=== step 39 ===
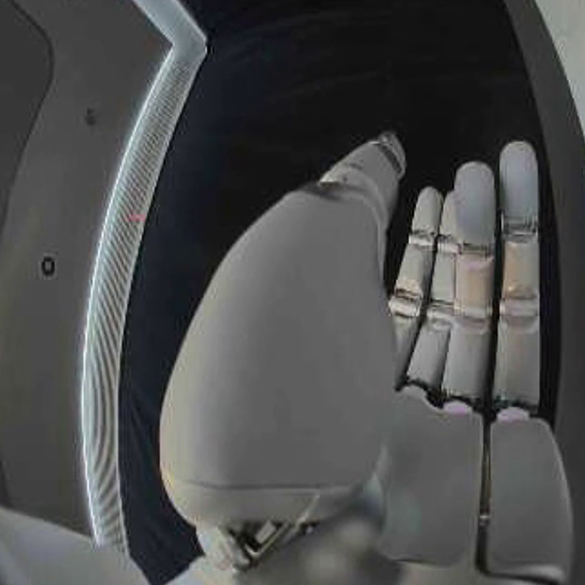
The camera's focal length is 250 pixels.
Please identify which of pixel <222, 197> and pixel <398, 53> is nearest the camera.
pixel <398, 53>
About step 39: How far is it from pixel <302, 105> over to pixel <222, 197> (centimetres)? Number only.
41
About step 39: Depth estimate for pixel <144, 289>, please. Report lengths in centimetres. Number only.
123
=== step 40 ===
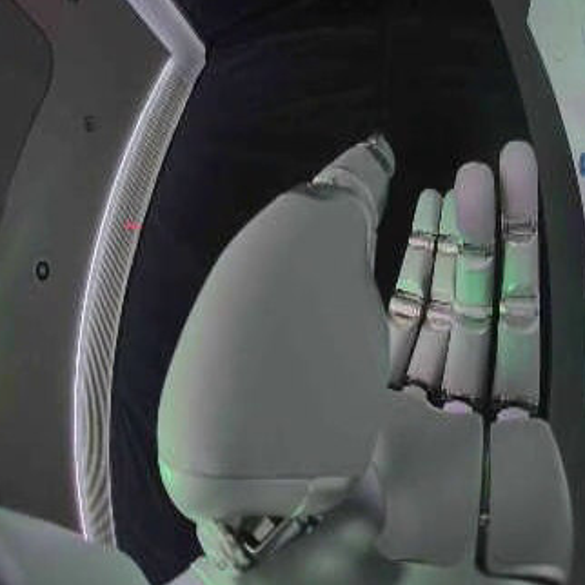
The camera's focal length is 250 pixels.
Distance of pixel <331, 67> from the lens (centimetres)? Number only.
76
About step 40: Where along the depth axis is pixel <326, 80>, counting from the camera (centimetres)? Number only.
76
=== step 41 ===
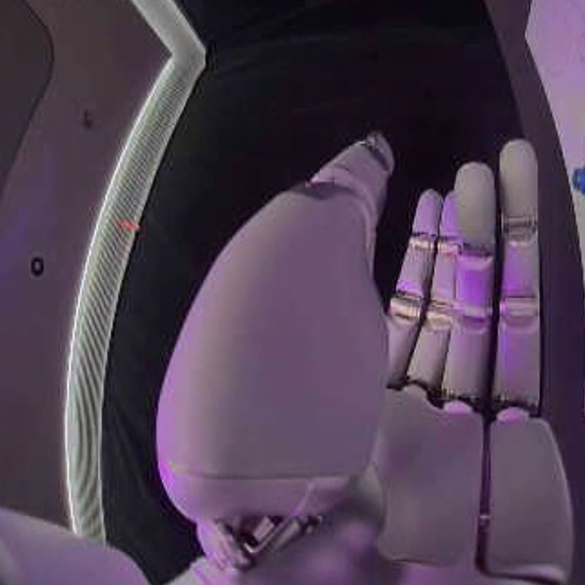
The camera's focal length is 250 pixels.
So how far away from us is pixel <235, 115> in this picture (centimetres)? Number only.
101
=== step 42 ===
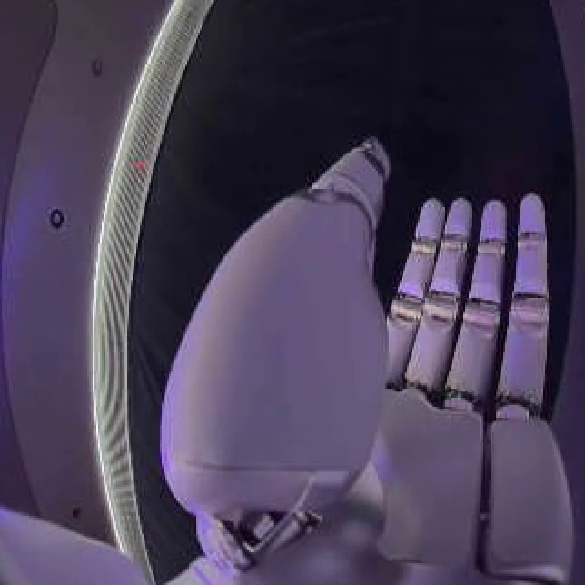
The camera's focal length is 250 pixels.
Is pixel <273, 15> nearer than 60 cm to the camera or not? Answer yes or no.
No.
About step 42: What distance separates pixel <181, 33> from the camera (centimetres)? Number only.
111
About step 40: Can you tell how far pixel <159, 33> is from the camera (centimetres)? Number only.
114
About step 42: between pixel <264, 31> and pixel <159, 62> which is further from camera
pixel <159, 62>
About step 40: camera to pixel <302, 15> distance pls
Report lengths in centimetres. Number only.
90
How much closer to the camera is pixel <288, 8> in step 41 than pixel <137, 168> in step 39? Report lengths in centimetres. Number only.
30
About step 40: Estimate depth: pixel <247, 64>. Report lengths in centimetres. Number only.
104
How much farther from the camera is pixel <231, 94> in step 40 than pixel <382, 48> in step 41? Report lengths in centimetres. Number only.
38
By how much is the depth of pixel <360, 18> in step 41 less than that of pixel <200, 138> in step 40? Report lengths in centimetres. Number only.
38
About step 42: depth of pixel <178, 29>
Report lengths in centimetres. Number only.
109
